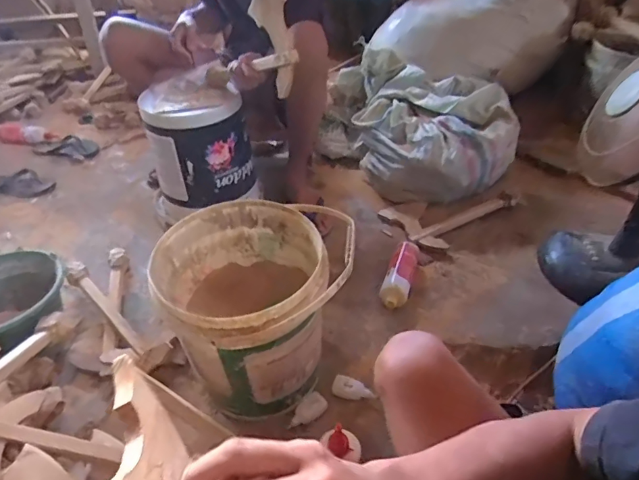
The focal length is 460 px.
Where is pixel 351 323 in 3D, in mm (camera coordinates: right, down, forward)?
(82, 214, 1174)

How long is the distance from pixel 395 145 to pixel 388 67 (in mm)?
294

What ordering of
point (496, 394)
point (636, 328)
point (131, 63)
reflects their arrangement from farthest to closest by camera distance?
point (131, 63)
point (496, 394)
point (636, 328)

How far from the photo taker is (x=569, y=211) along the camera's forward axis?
154.7 cm

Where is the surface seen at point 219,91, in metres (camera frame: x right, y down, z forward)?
(-0.271, -0.400, 1.236)

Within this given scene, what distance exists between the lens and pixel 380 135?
1406 mm

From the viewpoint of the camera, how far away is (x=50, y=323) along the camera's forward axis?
89.0 cm

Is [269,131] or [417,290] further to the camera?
[269,131]

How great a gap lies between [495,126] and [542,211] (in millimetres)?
415

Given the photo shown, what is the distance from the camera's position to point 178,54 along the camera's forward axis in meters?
1.206

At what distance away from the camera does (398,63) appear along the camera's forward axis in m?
1.494

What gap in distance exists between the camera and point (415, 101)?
1422 mm

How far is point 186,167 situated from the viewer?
3.949 feet

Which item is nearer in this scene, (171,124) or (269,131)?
(171,124)

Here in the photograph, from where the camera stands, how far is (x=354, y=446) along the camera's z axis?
0.669 meters

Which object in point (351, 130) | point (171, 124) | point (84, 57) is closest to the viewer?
point (171, 124)

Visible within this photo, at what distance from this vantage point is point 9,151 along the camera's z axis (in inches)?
66.75

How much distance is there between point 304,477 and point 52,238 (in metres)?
1.394

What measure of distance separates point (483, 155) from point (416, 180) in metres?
0.203

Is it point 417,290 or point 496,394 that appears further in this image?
point 417,290

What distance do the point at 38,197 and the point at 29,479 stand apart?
1.098m

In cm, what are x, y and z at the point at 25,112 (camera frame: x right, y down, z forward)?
(-119.0, -51.5, 185.2)

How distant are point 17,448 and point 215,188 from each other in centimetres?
73.8
